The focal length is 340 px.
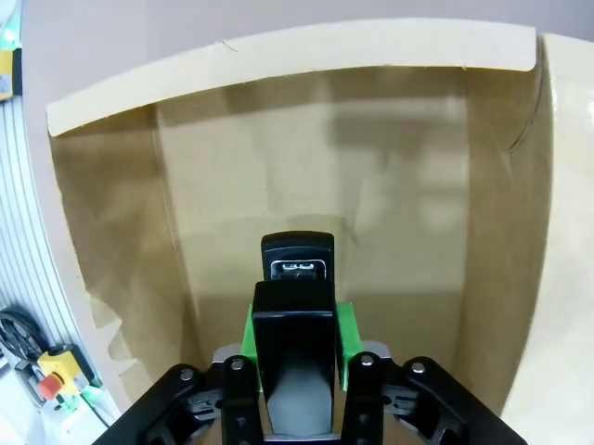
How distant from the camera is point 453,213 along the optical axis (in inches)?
6.79

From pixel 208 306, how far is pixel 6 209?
19.10 inches

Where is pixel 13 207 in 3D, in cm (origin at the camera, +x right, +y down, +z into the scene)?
(-46.8, -3.6, 41.3)

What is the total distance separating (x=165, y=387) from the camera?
0.341 feet

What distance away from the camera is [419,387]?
0.101 metres

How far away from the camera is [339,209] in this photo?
185mm

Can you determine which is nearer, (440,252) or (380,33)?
(380,33)

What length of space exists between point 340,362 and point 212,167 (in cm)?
12.9

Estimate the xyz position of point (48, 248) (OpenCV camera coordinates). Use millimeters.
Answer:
(-381, 30, 417)

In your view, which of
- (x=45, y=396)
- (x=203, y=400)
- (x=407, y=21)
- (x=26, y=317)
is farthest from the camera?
(x=26, y=317)

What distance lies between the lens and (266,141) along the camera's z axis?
18.0 centimetres

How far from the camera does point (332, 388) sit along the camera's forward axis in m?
0.121

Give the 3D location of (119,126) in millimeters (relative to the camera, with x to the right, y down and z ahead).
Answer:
(-94, -54, 155)

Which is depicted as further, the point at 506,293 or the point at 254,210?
the point at 254,210

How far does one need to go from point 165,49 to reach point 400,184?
15.8cm

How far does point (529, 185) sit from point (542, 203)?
1.2cm

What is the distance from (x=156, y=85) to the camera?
0.094 m

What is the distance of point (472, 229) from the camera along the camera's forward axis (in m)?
0.166

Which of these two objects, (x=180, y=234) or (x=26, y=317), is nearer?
(x=180, y=234)

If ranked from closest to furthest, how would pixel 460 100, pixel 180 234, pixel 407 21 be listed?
pixel 407 21 → pixel 460 100 → pixel 180 234

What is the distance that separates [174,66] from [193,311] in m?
0.175

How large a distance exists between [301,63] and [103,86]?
0.231 ft

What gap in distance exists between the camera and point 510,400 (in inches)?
4.32
